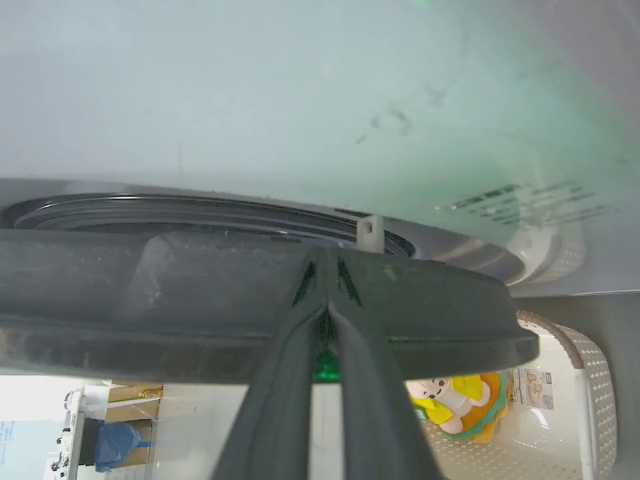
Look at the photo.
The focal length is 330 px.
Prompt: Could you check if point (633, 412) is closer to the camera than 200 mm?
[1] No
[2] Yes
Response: 1

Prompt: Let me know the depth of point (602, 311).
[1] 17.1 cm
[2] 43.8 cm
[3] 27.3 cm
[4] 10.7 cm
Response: 2

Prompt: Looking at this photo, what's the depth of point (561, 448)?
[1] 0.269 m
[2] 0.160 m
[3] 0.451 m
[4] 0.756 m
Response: 3

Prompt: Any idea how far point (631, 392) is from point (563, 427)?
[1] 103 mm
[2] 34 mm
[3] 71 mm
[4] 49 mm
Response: 1

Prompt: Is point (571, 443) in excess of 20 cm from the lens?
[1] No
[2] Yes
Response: 2

